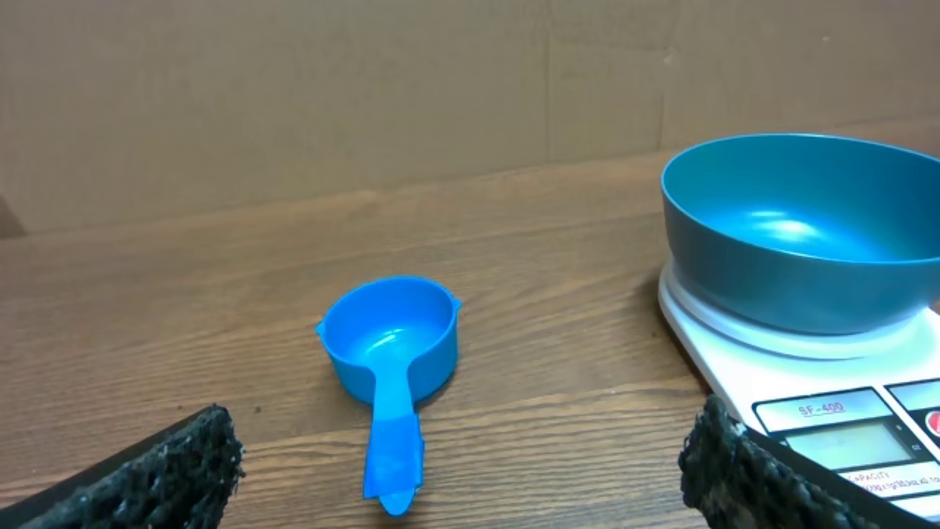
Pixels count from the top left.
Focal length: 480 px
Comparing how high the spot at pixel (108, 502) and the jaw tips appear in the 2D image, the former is lower.
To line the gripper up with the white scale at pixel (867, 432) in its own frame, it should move 19.9 cm right and 10.7 cm down.
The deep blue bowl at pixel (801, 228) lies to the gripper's right.
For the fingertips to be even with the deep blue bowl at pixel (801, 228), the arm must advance 25.2 cm.
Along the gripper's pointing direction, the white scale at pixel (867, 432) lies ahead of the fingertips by 10.6 cm.
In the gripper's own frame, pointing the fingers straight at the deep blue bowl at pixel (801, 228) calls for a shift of 24.0 cm right and 5.5 cm down.
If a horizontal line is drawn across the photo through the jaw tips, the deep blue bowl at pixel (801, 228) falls above it.
